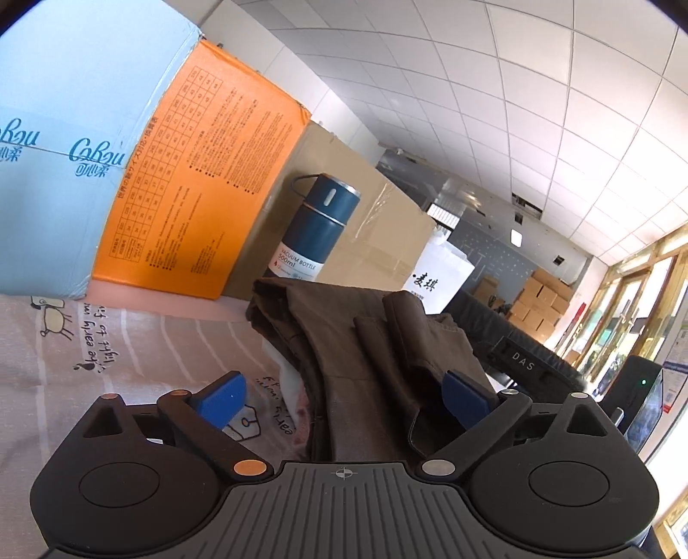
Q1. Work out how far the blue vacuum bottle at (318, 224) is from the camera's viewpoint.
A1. 0.39m.

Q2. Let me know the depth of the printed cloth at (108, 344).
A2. 0.22m.

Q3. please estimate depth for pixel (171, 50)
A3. 0.17m.

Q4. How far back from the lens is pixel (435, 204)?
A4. 5.76m.

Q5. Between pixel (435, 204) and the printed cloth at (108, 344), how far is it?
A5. 6.12m.

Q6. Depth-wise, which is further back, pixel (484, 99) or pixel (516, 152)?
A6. Pixel (516, 152).

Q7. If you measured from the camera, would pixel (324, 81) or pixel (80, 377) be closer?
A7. Pixel (80, 377).

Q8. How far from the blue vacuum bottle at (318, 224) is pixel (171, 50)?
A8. 0.26m.

